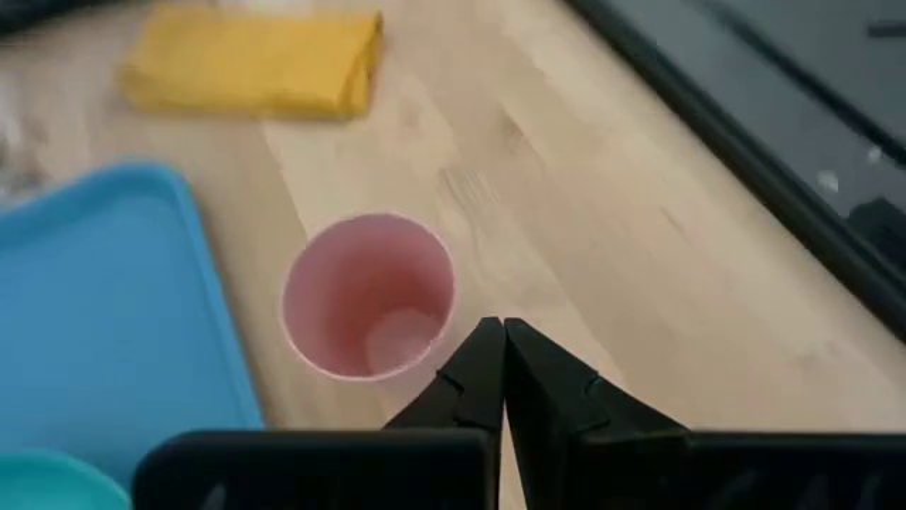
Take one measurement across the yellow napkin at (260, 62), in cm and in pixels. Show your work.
Physical size ≈ 23.3 cm
Edges: (125, 58), (376, 66)
Apparent size = √((376 − 125)² + (66 − 58)²) = 251 px
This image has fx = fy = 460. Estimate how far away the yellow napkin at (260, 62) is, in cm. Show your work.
Depth = focal length × physical size / apparent size = 460 × 23.3 / 251 = 42.7 cm
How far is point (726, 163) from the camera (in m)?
0.34
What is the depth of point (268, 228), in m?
0.35
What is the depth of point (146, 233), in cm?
35.1
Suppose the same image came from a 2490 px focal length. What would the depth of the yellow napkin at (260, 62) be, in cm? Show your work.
Depth = focal length × physical size / apparent size = 2490 × 23.3 / 251 = 231.1 cm
